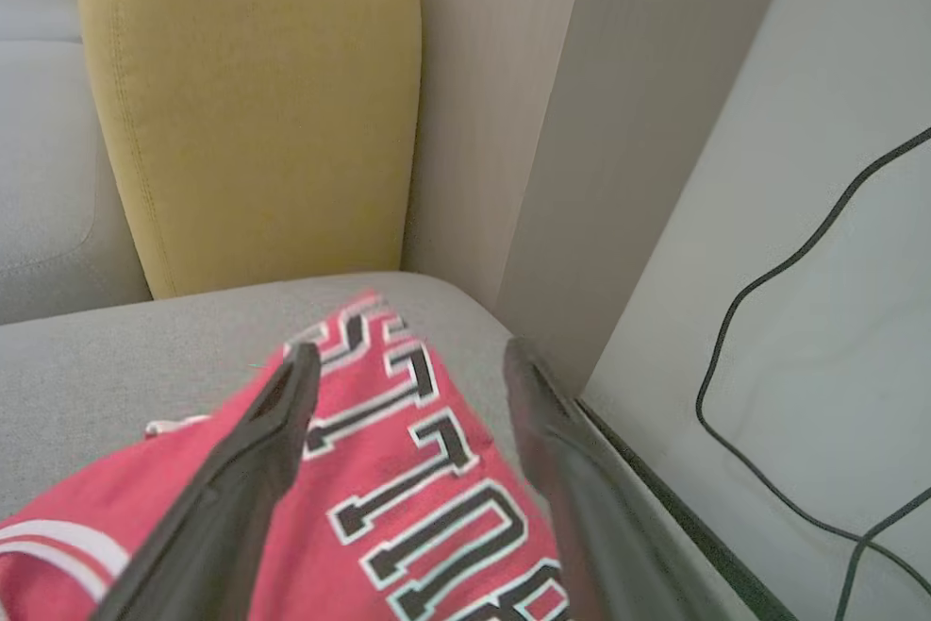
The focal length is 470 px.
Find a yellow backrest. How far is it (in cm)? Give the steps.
Position in the image: (253, 111)
Endpoints: (100, 120), (417, 120)
Size in pixels = 417 - 100 = 317 px
Real size ~ 30.0 cm
Distance from the camera = focal length * real size / size in pixels = 470 * 30.0 / 317 = 44.5 cm
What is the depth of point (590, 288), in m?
0.570
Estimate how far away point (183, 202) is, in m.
0.442
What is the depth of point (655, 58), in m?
0.393
